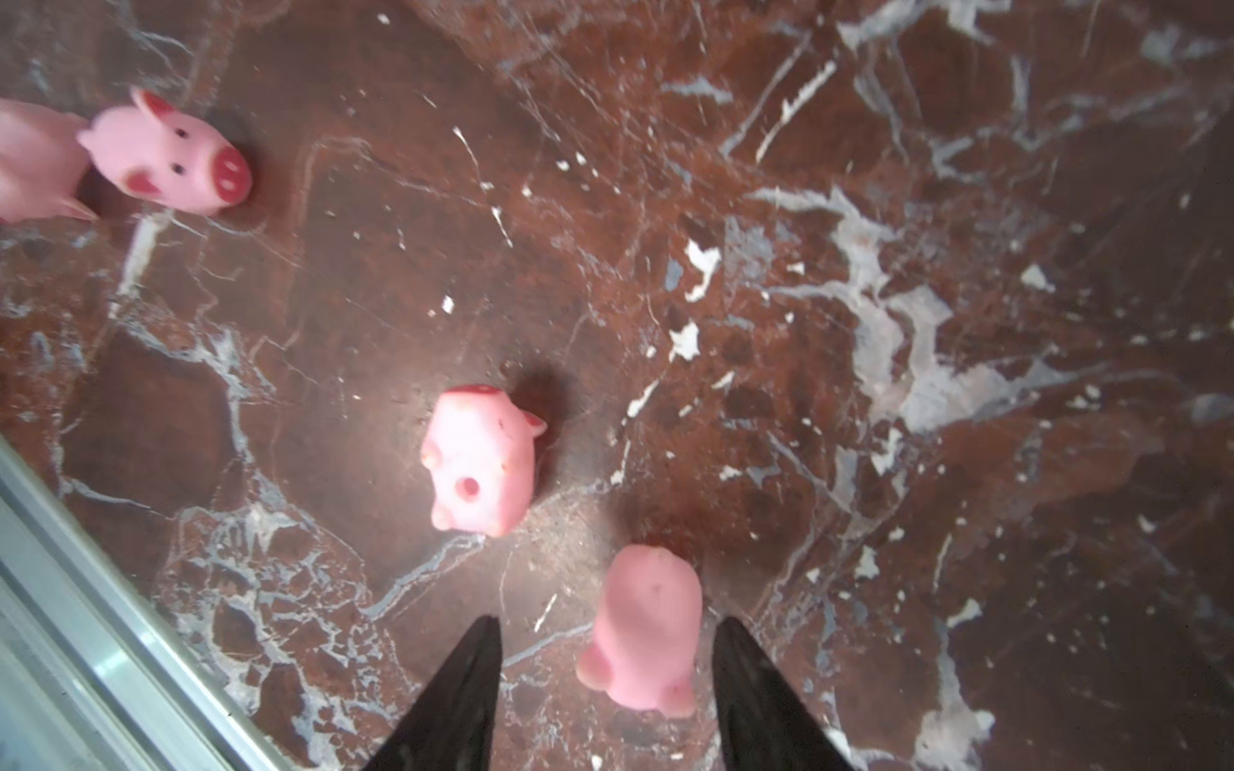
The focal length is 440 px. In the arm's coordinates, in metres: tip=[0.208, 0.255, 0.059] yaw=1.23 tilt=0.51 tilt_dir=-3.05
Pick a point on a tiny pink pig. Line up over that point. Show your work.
Tiny pink pig: at (636, 662)
Where the gripper would land: (620, 577)
Gap right in the picture ≈ 0.004 m
Gap up in the picture ≈ -0.019 m
Picture right, in the arm's axes = (cos(yaw), sin(yaw)) = (cos(1.23), sin(1.23)) = (0.334, 0.942)
Picture up, in the arm's axes = (-sin(yaw), cos(yaw)) = (-0.942, 0.334)
Move = gap right · picture right + gap up · picture up = 0.004 · (0.334, 0.942) + (-0.019) · (-0.942, 0.334) = (0.019, -0.003) m
New position = tip + move = (0.208, 0.255) + (0.019, -0.003) = (0.227, 0.252) m
Length of the move = √(0.019² + (-0.003)²) = 0.019 m
Lined up already (within 0.02 m)? 0.019 < 0.02, so yes
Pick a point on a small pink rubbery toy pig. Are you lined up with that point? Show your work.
Small pink rubbery toy pig: at (477, 453)
Where the gripper would land: (620, 577)
Gap right in the picture ≈ -0.039 m
Gap up in the picture ≈ 0.033 m
Picture right, in the arm's axes = (cos(yaw), sin(yaw)) = (cos(1.23), sin(1.23)) = (0.334, 0.942)
Picture up, in the arm's axes = (-sin(yaw), cos(yaw)) = (-0.942, 0.334)
Move = gap right · picture right + gap up · picture up = -0.039 · (0.334, 0.942) + 0.033 · (-0.942, 0.334) = (-0.044, -0.026) m
New position = tip + move = (0.208, 0.255) + (-0.044, -0.026) = (0.164, 0.229) m
Length of the move = √((-0.044)² + (-0.026)²) = 0.051 m
Lined up (within 0.02 m)? 0.051 ≥ 0.02, so no
